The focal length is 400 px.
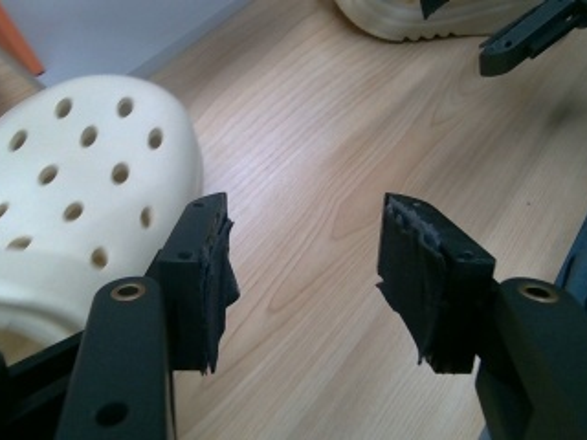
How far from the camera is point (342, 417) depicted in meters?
0.20

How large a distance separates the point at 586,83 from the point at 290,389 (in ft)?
1.24

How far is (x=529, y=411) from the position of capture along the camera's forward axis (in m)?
0.07

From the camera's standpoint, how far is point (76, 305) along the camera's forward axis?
88 mm

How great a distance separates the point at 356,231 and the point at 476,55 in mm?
212

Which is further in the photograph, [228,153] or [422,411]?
[228,153]

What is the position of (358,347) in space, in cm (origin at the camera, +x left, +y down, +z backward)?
(-3.5, 6.9, -21.9)

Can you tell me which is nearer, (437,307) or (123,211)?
(437,307)

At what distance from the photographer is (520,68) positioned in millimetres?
357

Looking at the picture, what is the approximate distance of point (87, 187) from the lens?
14.7cm

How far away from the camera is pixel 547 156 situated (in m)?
0.32

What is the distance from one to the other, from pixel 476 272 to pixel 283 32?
27.0 cm

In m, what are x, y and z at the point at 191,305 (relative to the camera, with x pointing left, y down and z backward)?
(0.020, 0.016, -0.075)

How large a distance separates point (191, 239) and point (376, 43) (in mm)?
291

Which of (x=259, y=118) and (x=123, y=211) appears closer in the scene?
(x=123, y=211)

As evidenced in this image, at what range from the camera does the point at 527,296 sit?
0.07m

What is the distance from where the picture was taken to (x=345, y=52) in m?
0.31

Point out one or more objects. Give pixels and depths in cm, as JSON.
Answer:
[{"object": "cream clog", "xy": [50, 193], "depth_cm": 14.1}]
